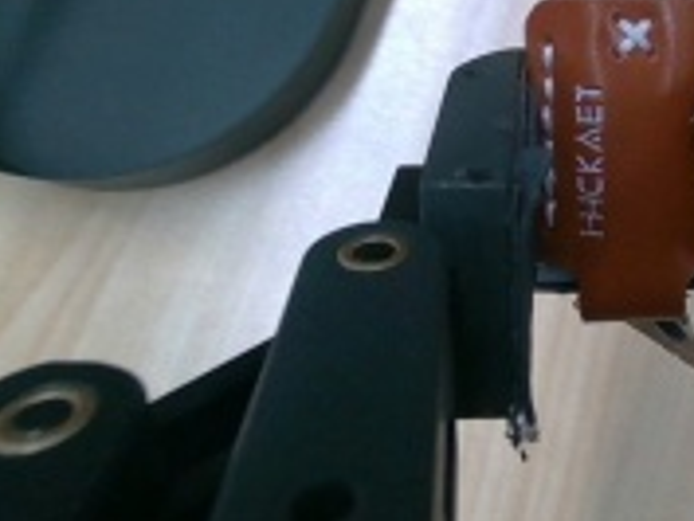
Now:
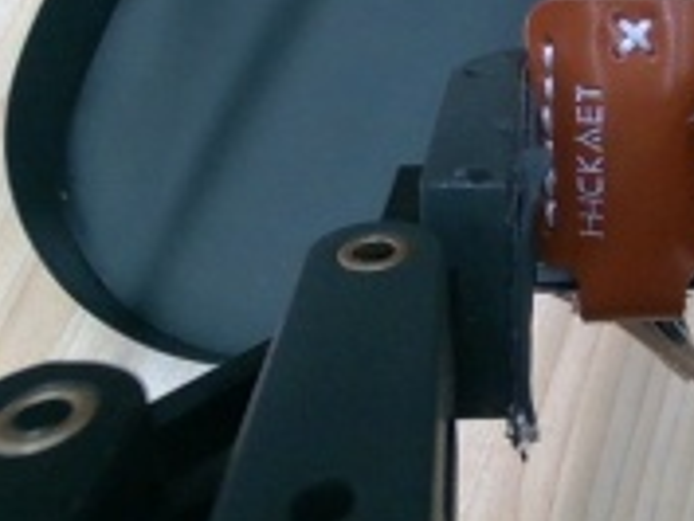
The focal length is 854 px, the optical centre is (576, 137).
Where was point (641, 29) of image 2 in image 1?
moved
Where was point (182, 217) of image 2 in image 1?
[26, 47]
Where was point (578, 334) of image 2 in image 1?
hidden
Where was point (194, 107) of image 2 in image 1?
out of view
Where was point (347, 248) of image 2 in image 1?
on the gripper
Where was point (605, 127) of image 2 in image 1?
moved
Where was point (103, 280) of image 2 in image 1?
out of view
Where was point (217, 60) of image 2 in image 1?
out of view
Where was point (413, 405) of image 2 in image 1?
on the gripper
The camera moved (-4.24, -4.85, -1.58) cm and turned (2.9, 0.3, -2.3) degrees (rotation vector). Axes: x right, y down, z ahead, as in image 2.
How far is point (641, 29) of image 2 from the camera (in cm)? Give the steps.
Match in image 1: it moved, so can't triangulate
Depth by eye: about 9.2 cm
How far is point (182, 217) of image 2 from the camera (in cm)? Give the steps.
Match in image 1: (26, 47)
Lens distortion: small
Corrected for the turn = (26, 47) rotated by (-2.9, -0.3, 2.3) degrees = (25, 68)
Parallax in x = 25 - 182 = -157 px
Pixels from centre = 25 - 576 = -551 px
Depth = (focal length * move right - pixels from centre * move ahead) / parallax = (854 * (-4.24) - (-551) * (-1.58)) / (-157) = (-3620.96 - 870.58) / (-157) = -4491.54 / (-157) = 28.6 cm
